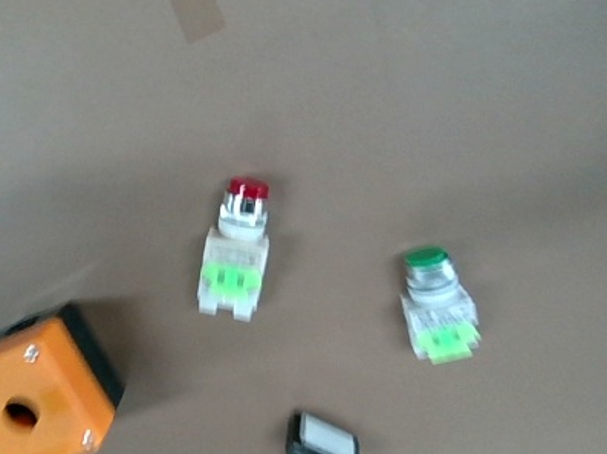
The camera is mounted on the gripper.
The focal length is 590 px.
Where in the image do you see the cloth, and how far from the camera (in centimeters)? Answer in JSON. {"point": null, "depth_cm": null}
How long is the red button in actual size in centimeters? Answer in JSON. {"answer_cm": 8.2}
